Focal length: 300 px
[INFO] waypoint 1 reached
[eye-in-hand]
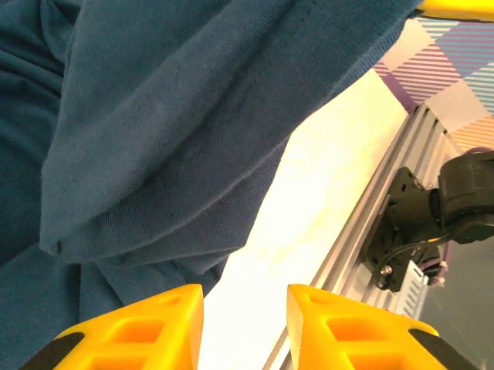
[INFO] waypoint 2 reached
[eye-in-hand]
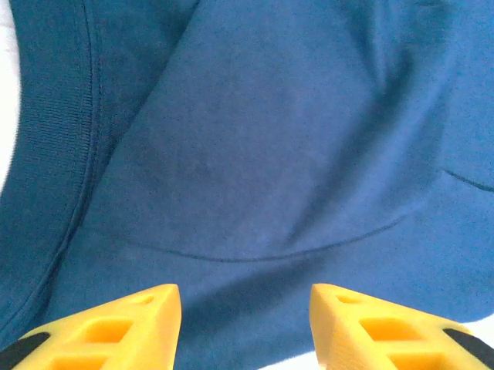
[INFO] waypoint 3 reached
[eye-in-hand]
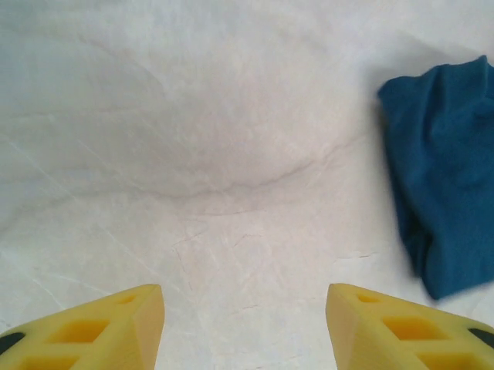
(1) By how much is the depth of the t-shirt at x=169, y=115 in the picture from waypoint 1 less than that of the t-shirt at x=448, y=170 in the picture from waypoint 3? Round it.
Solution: 5 in.
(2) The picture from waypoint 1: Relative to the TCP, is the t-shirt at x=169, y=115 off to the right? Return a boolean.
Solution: False
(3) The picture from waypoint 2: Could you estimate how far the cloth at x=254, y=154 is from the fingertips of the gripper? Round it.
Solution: About 3 in.
